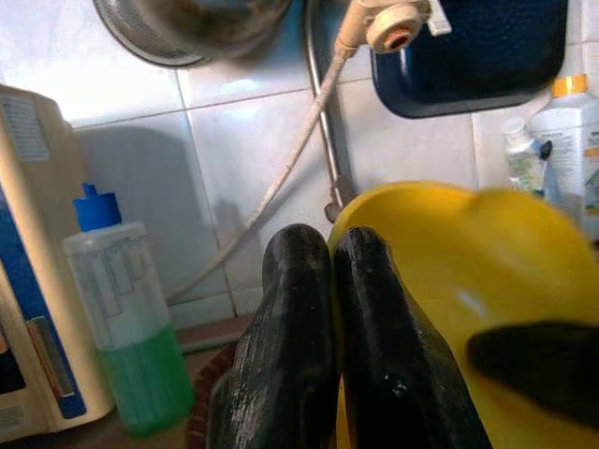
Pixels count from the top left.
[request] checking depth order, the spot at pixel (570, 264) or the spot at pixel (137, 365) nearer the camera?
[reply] the spot at pixel (570, 264)
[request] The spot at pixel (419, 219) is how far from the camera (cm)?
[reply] 16.2cm
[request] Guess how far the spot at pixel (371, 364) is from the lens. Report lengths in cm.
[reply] 6.0cm
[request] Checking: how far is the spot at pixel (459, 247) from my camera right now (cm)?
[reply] 17.1cm
